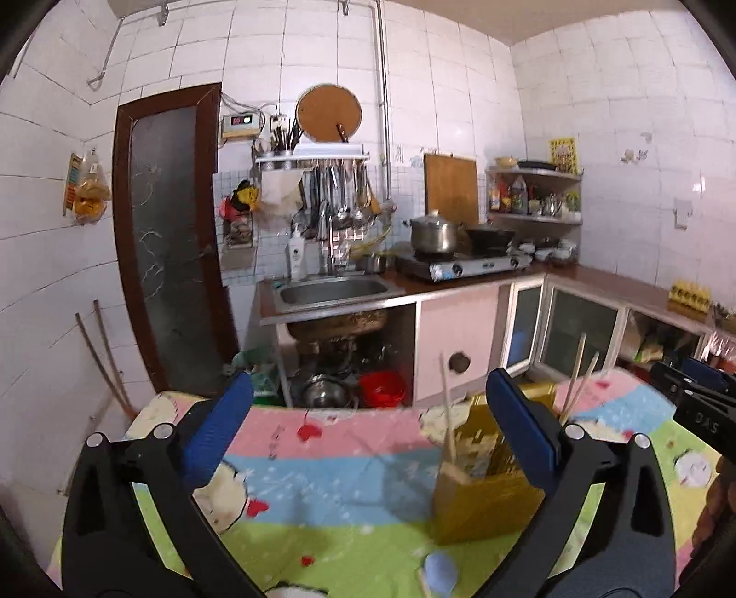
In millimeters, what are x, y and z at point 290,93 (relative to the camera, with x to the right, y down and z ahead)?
(-424, -1092, 1233)

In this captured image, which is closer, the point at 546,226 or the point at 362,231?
the point at 362,231

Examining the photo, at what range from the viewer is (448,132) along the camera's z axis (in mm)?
1637

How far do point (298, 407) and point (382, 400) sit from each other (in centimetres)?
39.4

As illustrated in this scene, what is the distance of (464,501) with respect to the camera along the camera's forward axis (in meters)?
0.192

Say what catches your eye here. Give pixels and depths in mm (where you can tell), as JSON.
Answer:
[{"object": "tablecloth", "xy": [321, 465], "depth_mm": 346}, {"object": "yellow holder", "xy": [487, 501], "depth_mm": 192}, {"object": "spoon", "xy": [439, 571]}]

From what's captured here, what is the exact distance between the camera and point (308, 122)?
4.275 feet

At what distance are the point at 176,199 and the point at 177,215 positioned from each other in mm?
87

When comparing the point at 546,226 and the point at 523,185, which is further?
the point at 546,226

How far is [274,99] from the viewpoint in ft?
3.981

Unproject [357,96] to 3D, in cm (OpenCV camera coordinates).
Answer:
(-6.3, -114.1, 136.8)

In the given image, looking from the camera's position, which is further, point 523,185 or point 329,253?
point 523,185

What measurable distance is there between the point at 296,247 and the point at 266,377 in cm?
66.1

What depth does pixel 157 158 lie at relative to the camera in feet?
3.535

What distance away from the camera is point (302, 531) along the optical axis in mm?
240

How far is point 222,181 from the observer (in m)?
1.245

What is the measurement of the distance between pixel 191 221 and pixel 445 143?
1606 millimetres

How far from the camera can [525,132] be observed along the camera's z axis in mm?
1872
